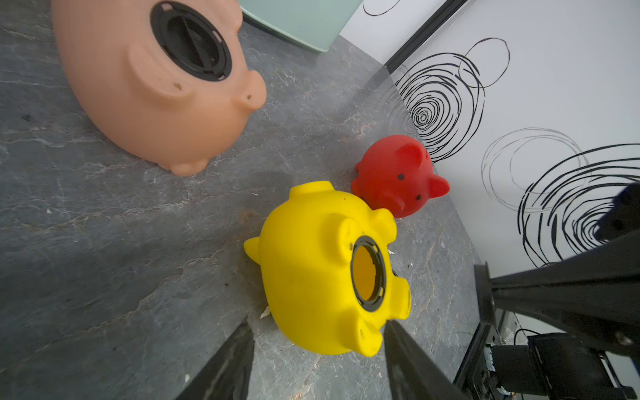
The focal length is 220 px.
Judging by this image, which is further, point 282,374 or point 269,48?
point 269,48

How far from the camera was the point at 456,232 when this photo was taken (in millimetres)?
566

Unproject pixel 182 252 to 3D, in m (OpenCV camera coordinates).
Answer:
(-0.102, 0.035, 0.168)

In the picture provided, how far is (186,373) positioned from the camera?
0.144 metres

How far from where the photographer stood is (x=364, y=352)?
0.122 meters

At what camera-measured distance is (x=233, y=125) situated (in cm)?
15.2

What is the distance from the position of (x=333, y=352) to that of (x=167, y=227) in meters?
0.144

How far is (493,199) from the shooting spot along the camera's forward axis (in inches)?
24.47

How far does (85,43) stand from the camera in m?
0.108

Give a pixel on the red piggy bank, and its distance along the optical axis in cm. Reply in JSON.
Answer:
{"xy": [394, 176], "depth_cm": 28.4}

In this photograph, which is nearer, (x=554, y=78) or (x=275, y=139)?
(x=275, y=139)

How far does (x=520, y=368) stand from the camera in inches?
13.74

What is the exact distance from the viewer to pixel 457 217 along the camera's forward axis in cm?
61.8

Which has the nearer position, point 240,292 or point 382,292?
point 382,292

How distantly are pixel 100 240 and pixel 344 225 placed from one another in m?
0.154

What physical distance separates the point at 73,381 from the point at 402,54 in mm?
933

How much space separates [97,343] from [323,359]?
0.542ft

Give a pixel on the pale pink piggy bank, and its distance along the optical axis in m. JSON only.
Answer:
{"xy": [138, 96], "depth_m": 0.111}

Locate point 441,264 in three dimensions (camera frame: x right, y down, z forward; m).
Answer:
(0.243, 0.115, 0.441)
